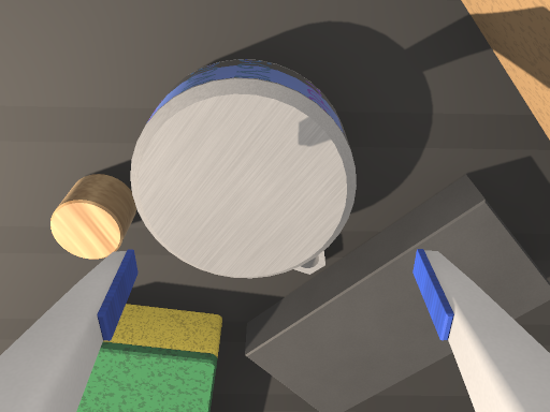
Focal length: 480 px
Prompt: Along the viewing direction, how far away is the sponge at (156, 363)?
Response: 22.4 centimetres

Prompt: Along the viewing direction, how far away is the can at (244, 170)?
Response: 17.2 centimetres

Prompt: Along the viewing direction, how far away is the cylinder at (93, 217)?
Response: 19.4 centimetres

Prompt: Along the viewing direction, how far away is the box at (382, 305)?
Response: 22.0 centimetres

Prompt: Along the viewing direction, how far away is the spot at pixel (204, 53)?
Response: 18.5 centimetres

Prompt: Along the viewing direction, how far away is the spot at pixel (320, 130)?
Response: 16.4 centimetres

